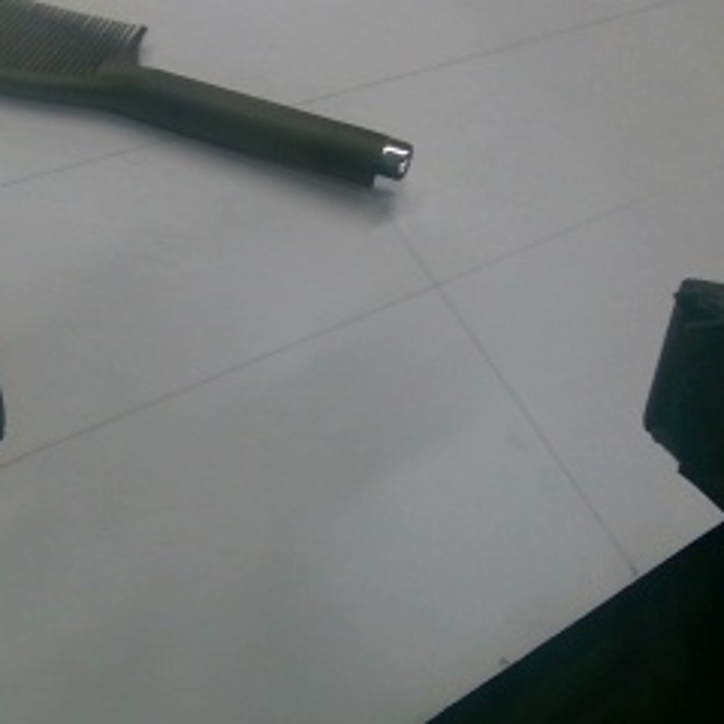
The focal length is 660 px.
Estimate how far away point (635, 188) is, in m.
0.260
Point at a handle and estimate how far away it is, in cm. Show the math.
Location: (245, 125)
Endpoints: (110, 84), (405, 170)
Apparent size = √((405 - 110)² + (170 - 84)²) = 307 px
Physical size ≈ 10.9 cm
Depth = focal length · physical size / apparent size = 660 · 10.9 / 307 = 23.4 cm
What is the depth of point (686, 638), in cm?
18.2
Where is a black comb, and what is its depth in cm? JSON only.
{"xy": [10, 46], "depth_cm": 24.0}
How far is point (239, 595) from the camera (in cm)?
17.1
